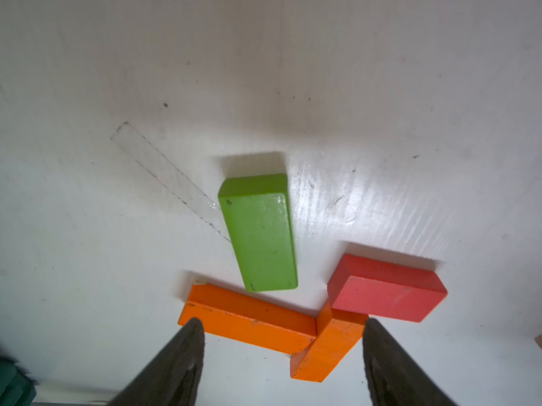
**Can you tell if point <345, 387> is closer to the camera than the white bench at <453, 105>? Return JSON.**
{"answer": false}

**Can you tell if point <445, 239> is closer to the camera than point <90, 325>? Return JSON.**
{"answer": true}

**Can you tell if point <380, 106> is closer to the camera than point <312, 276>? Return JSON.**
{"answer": true}

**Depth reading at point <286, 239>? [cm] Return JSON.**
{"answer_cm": 10.2}

